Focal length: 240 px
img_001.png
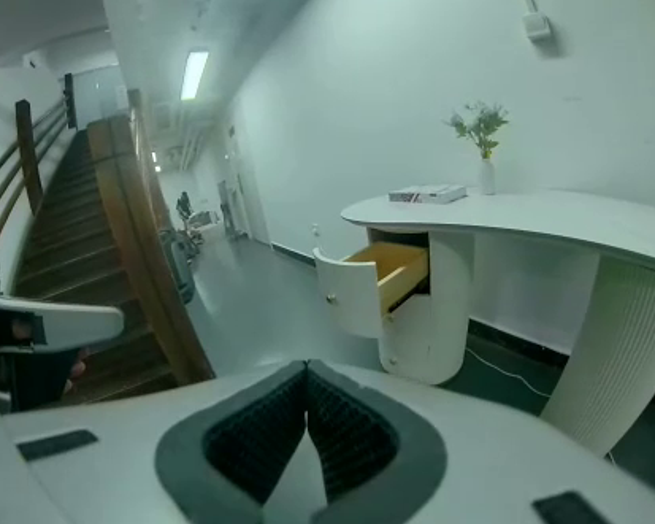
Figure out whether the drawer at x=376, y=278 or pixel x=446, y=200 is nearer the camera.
The drawer at x=376, y=278
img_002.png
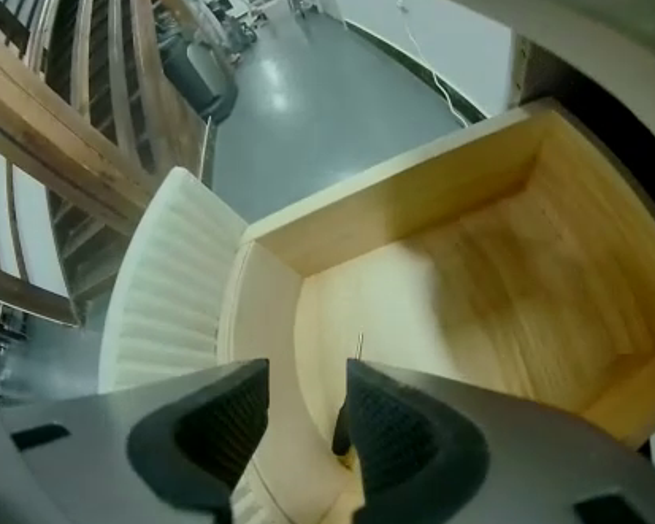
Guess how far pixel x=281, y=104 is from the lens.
About 139.0 cm
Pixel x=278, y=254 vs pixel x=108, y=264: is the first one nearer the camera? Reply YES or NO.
YES
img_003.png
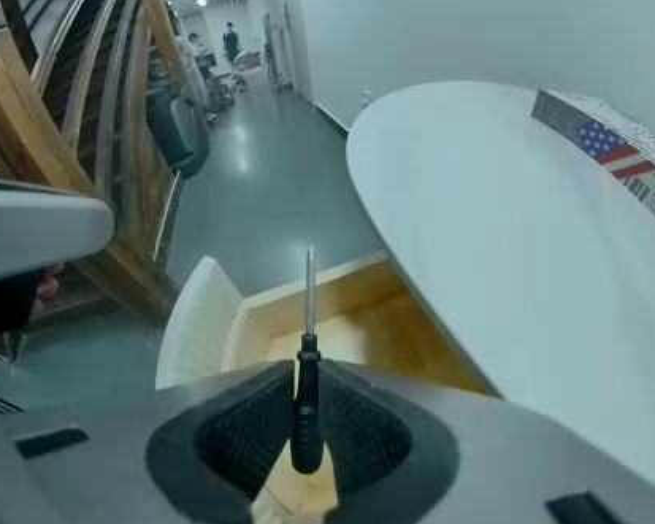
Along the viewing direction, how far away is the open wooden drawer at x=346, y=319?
About 33.7 cm
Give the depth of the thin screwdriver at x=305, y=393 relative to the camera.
About 10.7 cm
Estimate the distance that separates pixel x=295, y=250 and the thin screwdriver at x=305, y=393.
About 104.9 cm
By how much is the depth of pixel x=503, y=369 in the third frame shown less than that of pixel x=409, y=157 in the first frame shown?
106.2 cm
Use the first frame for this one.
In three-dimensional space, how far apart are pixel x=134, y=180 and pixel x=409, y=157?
About 124.0 cm
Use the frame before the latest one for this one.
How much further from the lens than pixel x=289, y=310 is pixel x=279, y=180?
About 86.7 cm
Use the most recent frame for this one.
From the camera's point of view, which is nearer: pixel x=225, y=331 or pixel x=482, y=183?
Pixel x=482, y=183
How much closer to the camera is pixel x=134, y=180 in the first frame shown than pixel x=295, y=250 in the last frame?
46.7 cm
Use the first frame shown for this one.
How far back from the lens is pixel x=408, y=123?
About 106.6 cm
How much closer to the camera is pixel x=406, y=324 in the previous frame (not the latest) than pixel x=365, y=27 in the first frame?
75.3 cm
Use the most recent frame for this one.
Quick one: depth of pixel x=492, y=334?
About 8.8 cm
